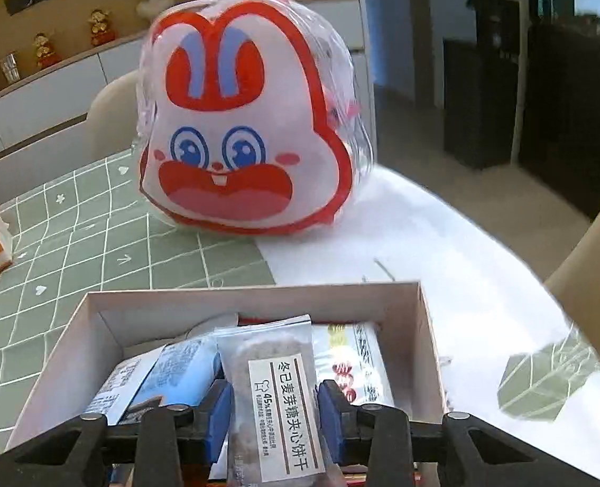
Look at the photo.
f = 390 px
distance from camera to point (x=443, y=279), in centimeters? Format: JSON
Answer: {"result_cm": 27.4}
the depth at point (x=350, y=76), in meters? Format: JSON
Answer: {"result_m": 0.287}
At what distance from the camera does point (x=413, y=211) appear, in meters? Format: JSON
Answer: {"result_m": 0.339}
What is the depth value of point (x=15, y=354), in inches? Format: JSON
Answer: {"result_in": 10.4}
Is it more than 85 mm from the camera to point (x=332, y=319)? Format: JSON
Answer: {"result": true}
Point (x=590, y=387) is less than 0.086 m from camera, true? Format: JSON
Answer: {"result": false}
